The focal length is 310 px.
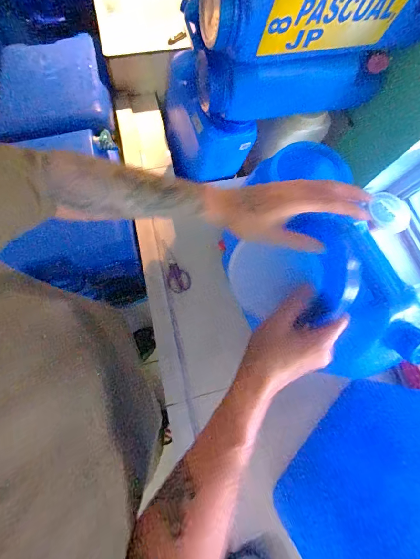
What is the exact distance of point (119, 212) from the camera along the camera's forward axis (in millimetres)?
357

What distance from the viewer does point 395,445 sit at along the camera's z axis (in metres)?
0.56

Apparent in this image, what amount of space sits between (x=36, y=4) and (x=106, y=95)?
79.8 centimetres

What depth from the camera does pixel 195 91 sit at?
681mm

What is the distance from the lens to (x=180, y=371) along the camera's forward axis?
757 mm

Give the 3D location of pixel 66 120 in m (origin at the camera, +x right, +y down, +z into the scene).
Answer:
(-0.399, -0.441, 0.741)

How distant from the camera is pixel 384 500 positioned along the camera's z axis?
1.726 feet

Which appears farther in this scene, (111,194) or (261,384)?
(261,384)

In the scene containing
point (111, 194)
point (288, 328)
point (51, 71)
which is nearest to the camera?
point (111, 194)

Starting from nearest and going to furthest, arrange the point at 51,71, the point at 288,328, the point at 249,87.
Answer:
1. the point at 288,328
2. the point at 249,87
3. the point at 51,71

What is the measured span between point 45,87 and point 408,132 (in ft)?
3.14

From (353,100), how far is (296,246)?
52.7cm

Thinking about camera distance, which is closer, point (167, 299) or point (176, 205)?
point (176, 205)

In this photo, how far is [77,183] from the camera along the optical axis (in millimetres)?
318

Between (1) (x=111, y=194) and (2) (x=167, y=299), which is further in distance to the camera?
(2) (x=167, y=299)

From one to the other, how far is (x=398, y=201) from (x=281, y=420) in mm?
632

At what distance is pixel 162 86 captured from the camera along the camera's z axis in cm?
86.7

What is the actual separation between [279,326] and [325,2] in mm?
458

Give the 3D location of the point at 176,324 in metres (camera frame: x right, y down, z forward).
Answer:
(-0.086, 0.094, 0.786)

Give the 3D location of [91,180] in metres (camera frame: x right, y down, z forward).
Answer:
(-0.135, -0.114, 0.322)

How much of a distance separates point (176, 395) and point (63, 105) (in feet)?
2.60

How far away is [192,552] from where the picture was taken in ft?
1.08

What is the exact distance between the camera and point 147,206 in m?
0.35
